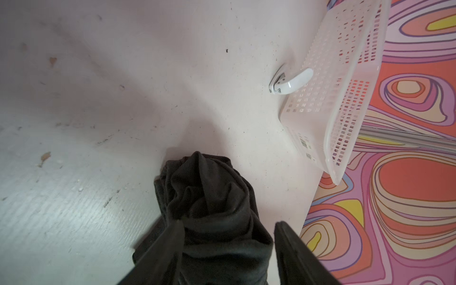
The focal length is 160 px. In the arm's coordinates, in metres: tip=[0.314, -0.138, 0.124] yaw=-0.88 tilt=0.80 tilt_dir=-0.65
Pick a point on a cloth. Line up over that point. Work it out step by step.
Cloth: pixel (205, 195)
Spot straight below the gripper: (155, 168)
Gap right in the image ≈ 0.014 m
Gap up in the image ≈ -0.006 m
Image right, in the arm's axes = (cos(yaw), sin(yaw)) = (cos(-0.88), sin(-0.88)) = (0.637, -0.771)
Image up, in the arm's axes = (-sin(yaw), cos(yaw)) = (0.771, 0.637)
Move = gap right × image right + gap up × image up = 0.014 × (0.637, -0.771) + (-0.006) × (0.771, 0.637) = (0.004, -0.015) m
Goal = tip + move = (0.314, -0.138) + (0.004, -0.015) = (0.318, -0.153) m
Distance to move = √(0.004² + (-0.015)²) = 0.016 m
Lined up to begin with (within 0.02 m)? 0.016 < 0.02, so yes
